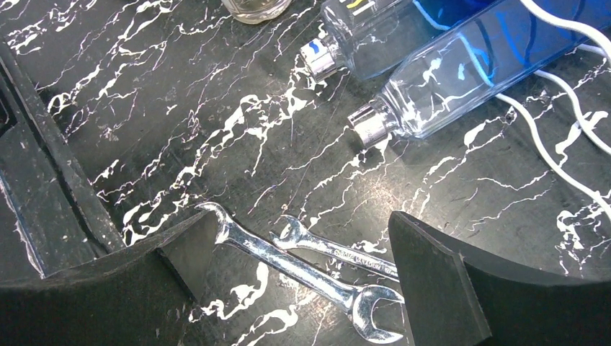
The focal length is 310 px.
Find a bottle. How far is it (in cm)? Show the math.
Position in the image: (478, 59)
Edge pixels: (440, 36), (481, 103)
Apparent span = sqrt((481 - 440)^2 + (103 - 36)^2) = 79 px
Actual span ≈ 5.8 cm
Distance = focal length * actual span / apparent span = 310 * 5.8 / 79 = 22.8 cm
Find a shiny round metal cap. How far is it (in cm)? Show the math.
Position in the image: (315, 53)
Edge pixels: (309, 43), (328, 76)
Apparent span = sqrt((328 - 309)^2 + (76 - 43)^2) = 38 px
Actual span ≈ 3.2 cm
Distance = focal length * actual span / apparent span = 310 * 3.2 / 38 = 26.1 cm
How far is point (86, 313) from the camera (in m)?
0.061
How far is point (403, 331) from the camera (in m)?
0.261
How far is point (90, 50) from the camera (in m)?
0.413
